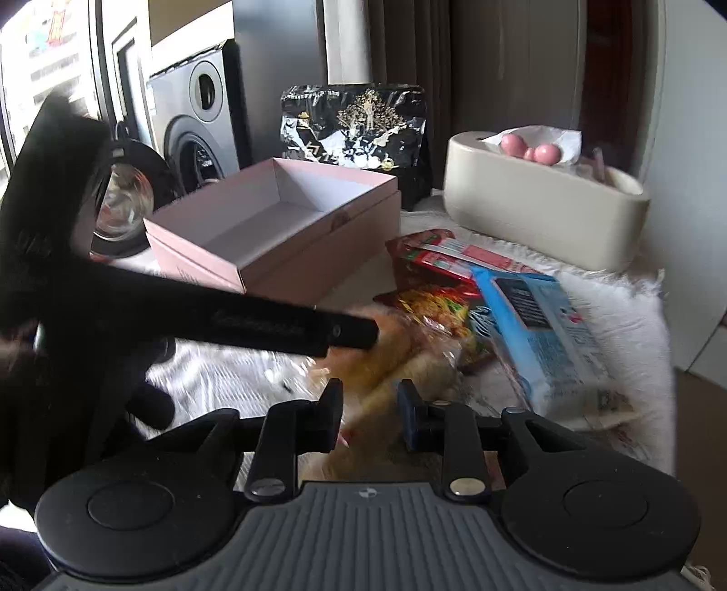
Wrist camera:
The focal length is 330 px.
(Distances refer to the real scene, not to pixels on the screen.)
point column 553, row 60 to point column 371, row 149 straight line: 53.9 centimetres
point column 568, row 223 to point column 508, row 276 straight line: 12.3 centimetres
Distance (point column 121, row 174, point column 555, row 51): 143.2 centimetres
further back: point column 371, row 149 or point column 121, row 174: Point column 121, row 174
